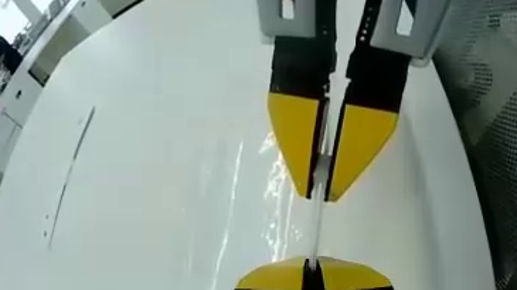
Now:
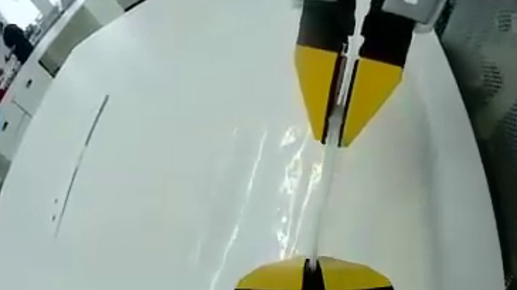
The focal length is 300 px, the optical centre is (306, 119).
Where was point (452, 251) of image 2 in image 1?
[442, 254]
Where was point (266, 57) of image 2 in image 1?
[252, 63]
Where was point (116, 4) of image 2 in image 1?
[104, 12]
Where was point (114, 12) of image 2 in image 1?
[101, 19]
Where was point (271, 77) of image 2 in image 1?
[256, 83]
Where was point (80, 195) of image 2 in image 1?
[71, 207]
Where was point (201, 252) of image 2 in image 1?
[192, 261]
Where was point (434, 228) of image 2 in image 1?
[423, 232]
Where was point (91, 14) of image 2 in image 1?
[79, 22]
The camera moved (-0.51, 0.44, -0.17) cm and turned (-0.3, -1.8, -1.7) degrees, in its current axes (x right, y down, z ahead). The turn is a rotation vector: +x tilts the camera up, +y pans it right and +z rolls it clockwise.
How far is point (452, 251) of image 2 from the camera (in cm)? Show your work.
Same point in image 1: (442, 254)
Lens distortion: too large to triangulate
Estimated depth ≈ 18.5 cm
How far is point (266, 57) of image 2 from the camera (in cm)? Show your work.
Same point in image 1: (252, 63)
Lens distortion: small
Corrected for the turn = (252, 63) rotated by (0.3, 1.8, 1.7) degrees = (263, 60)
Disparity in x = 263 - 266 = -3 px, too small to triangulate
Estimated depth ≈ 38.8 cm
